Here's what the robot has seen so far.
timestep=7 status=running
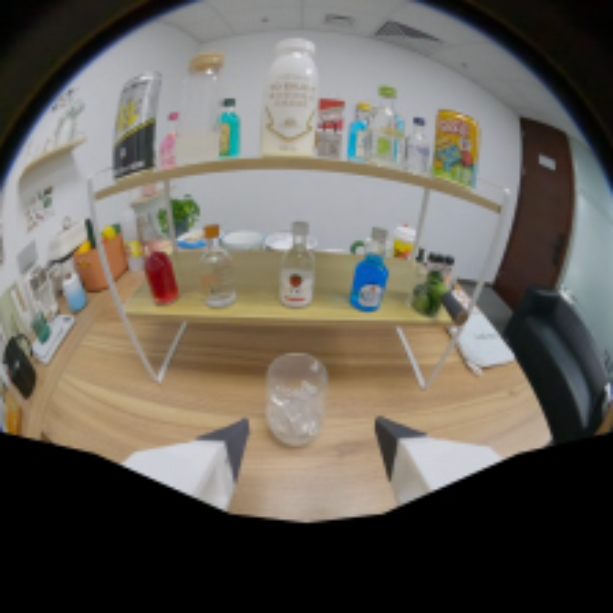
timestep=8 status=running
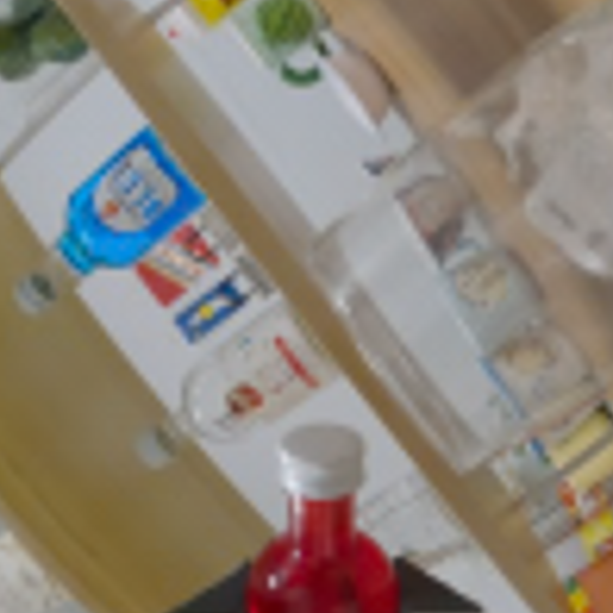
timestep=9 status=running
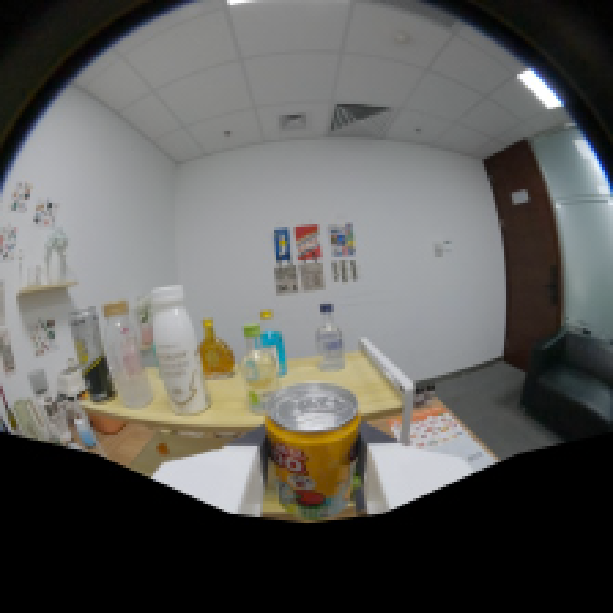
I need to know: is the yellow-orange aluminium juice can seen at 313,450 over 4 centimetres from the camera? Yes
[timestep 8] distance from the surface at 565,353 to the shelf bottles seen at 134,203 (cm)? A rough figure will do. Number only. 16
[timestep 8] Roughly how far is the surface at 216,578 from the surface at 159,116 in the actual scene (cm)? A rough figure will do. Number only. 27
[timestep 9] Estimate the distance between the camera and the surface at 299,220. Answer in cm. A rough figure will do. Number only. 198
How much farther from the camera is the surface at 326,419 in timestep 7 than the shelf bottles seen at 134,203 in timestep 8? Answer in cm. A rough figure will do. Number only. 14
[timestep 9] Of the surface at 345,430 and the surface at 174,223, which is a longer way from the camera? surface at 174,223
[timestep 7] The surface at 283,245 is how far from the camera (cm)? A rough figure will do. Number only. 69
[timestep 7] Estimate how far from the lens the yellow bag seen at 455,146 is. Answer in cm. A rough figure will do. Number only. 16
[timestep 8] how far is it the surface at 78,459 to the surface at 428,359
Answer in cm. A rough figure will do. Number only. 25
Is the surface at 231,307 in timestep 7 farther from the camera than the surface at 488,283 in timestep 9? No
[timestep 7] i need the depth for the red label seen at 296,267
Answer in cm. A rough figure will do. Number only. 25
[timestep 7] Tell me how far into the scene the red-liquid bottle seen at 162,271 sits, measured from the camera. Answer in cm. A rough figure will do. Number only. 25
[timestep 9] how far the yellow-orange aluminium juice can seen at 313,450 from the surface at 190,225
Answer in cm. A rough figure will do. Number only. 230
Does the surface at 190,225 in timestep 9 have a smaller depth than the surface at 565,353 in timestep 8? No
